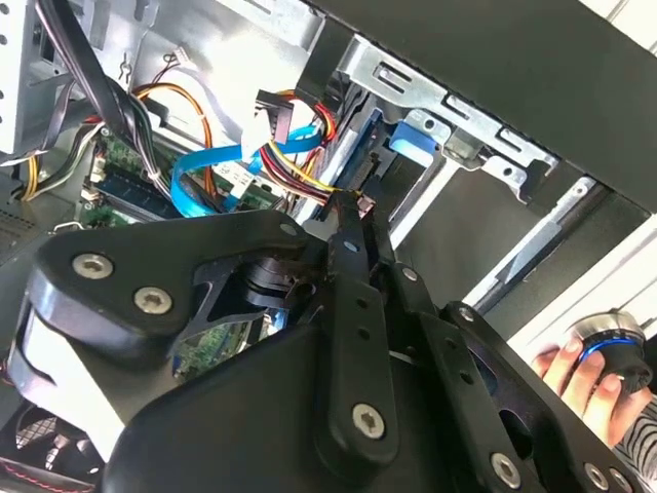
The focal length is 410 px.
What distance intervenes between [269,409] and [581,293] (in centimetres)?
40.1

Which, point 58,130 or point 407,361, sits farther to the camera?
point 58,130

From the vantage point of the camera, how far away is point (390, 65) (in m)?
0.12

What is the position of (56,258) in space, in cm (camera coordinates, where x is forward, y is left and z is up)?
(6.8, 4.6, -0.2)

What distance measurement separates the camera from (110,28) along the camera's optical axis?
0.735 ft

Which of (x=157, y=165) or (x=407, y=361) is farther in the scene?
(x=157, y=165)

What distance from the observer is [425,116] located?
14.2 cm

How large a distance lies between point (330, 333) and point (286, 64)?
25.0 centimetres

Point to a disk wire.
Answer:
[292,177]

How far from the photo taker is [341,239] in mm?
124

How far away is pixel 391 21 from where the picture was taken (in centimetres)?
11.4

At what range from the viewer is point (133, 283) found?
0.07 meters

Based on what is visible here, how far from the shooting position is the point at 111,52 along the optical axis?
232 mm

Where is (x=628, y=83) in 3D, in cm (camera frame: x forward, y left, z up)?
(11.9, -9.0, 4.8)

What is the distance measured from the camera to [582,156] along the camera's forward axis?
132mm

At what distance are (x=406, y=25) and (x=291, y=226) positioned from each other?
0.216 feet

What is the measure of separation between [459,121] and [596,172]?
0.05 m

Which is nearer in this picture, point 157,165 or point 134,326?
point 134,326
